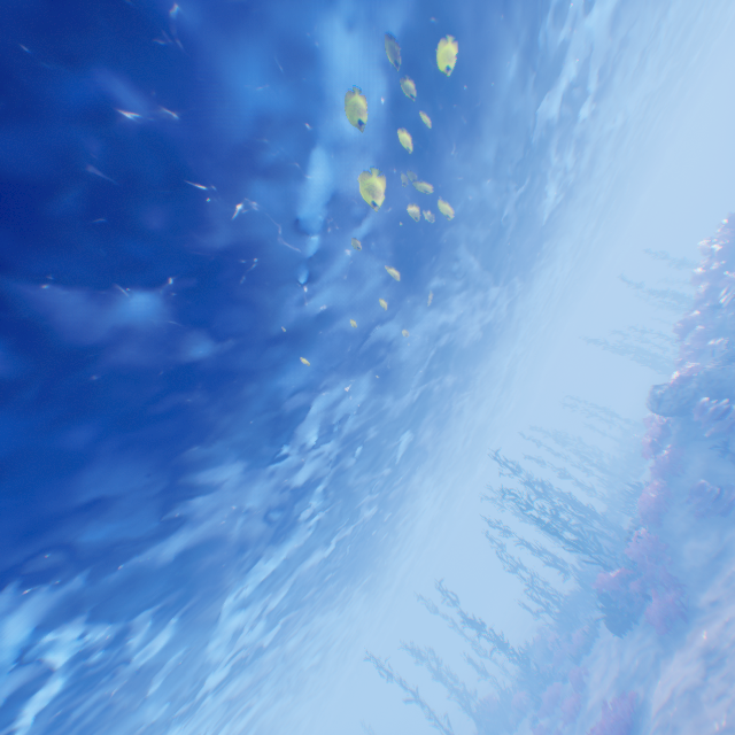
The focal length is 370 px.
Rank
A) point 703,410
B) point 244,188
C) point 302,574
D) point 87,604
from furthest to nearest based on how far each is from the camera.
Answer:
point 302,574, point 703,410, point 87,604, point 244,188

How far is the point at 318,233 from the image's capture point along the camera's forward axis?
893cm

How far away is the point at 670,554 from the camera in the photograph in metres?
13.8

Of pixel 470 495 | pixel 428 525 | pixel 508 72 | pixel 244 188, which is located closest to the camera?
pixel 244 188

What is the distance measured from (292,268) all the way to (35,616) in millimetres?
9381

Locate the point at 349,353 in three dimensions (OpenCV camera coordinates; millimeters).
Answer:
(-611, -493, 12617)

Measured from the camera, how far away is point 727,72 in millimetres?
69125

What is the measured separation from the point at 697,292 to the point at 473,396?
52.2 ft

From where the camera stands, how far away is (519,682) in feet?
76.1

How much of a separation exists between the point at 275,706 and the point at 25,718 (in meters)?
26.8

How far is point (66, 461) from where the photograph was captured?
22.2 ft

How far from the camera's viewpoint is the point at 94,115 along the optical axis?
16.0ft

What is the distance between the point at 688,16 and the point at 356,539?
4393 cm

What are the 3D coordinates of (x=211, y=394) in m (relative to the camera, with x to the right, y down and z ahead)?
(-3.70, 0.64, 8.73)

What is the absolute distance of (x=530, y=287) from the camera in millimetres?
28406

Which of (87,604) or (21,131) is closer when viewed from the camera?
(21,131)

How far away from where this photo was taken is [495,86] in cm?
1180

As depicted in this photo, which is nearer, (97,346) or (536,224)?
(97,346)

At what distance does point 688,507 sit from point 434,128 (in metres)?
16.4

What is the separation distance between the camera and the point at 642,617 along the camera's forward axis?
45.3 feet

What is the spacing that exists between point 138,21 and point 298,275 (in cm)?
498

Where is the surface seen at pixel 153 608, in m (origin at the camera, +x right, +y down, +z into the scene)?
(-6.34, 7.12, 10.88)

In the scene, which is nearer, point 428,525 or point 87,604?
point 87,604
